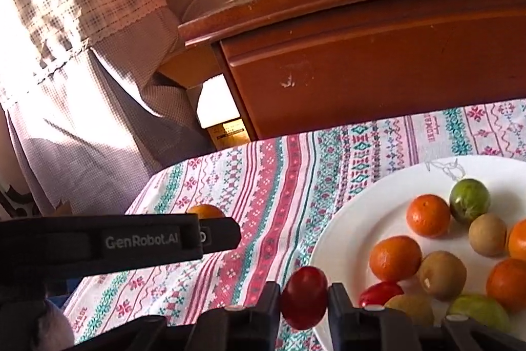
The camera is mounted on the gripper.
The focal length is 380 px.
**Which direction, right or left as seen by the camera, moves the tangerine near (x=397, y=255) horizontally farther from the red tomato near (x=302, y=302)? Answer in JSON.**
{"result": "right"}

**Horizontally in the camera view, the space between the tangerine near (x=397, y=255) and the green fruit near (x=496, y=313) lies on which side of the green fruit near (x=496, y=313), right or left? Answer in JSON.**
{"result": "left"}

**After releasing the red tomato near (x=302, y=302), which way in the camera image should the wrist move to get to the green fruit near (x=496, y=313), left or right? Answer in JSON.**
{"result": "right"}

**Towing the red tomato near (x=302, y=302) and the tangerine near (x=397, y=255) away from the lens together, is the tangerine near (x=397, y=255) the trailing one? Answer in JSON.**
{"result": "no"}

